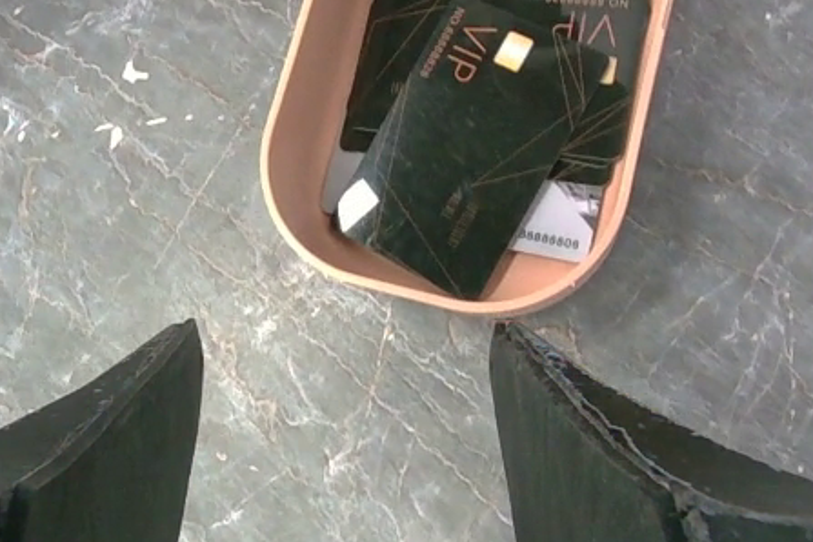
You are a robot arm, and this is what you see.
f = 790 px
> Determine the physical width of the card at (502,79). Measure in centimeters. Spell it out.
five centimetres
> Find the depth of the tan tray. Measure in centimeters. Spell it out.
twenty-four centimetres
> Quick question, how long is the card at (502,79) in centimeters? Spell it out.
nine centimetres
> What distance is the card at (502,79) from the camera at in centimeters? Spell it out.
twenty-four centimetres
